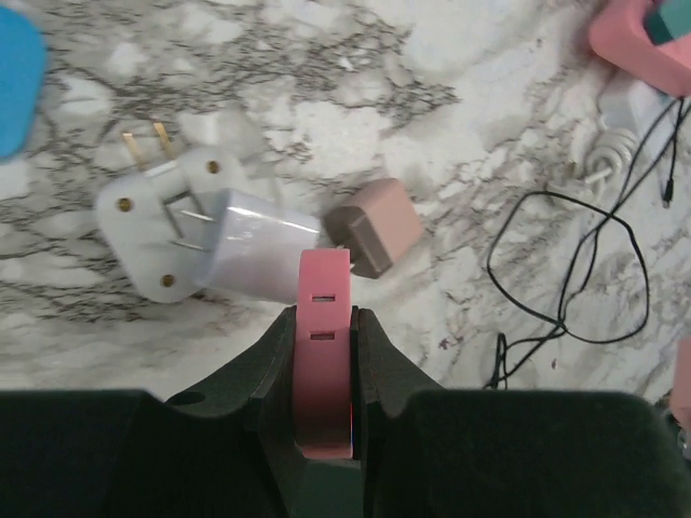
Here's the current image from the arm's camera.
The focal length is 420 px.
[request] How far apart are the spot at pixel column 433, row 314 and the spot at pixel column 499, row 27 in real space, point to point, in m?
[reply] About 0.211 m.
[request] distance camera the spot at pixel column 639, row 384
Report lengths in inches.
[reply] About 19.8 in.
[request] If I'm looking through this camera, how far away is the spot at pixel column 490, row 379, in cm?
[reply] About 34.0 cm.
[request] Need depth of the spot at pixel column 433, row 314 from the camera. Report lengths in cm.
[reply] About 29.6 cm.
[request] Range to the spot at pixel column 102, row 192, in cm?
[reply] About 16.8 cm.
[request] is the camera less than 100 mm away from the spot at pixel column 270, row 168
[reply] No.
